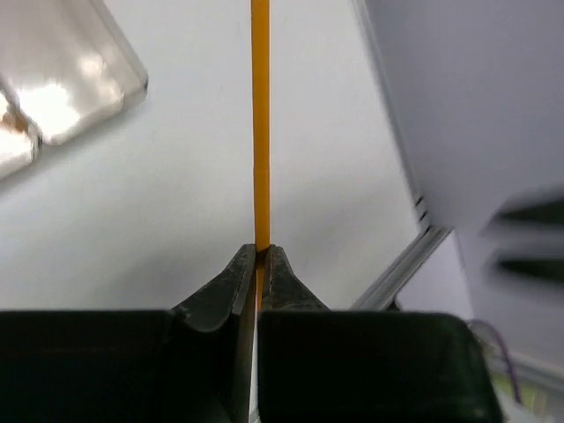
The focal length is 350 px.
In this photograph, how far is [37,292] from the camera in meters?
0.260

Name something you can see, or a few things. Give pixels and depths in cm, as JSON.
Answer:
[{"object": "thin orange stick", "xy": [260, 131], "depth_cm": 11.0}]

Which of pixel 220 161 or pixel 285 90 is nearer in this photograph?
pixel 220 161

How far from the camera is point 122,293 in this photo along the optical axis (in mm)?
296

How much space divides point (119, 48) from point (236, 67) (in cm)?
11.1

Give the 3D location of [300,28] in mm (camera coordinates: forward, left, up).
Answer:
(389, -28, 211)

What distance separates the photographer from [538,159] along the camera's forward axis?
1.514 feet

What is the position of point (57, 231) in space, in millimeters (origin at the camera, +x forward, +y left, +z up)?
(265, 168, -13)

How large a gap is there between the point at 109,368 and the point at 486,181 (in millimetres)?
608

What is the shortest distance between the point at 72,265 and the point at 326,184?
0.285 meters

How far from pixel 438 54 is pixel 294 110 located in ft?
0.810

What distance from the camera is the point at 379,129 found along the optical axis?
483 mm

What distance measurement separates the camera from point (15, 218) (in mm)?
249

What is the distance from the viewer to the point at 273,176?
1.253 feet

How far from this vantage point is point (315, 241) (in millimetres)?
426

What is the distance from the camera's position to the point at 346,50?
435 mm

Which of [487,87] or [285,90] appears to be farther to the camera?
[487,87]

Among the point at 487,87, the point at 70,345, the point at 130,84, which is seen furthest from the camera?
the point at 487,87
